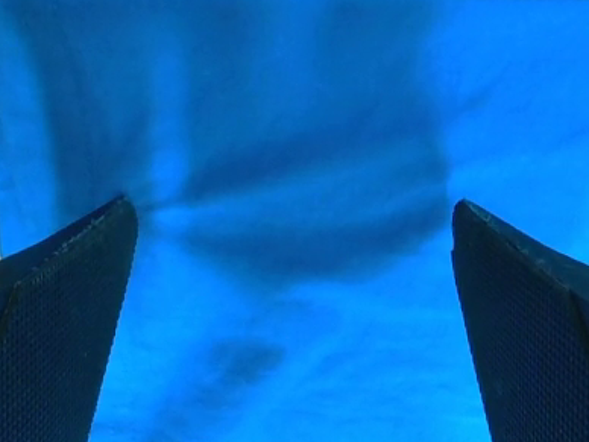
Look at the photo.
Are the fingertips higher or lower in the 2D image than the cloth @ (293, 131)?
lower
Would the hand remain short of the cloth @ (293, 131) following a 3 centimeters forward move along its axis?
nope
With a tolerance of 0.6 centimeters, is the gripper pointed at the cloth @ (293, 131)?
nope
